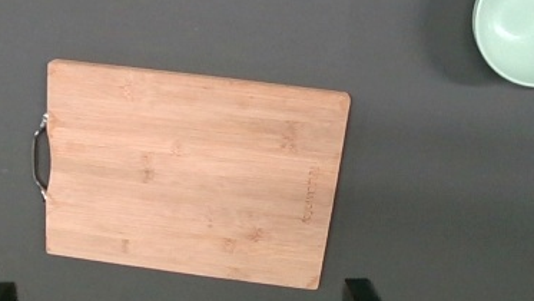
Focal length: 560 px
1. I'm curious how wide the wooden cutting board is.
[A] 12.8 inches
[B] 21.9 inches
A
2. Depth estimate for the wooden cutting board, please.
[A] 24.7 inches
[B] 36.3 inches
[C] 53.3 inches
A
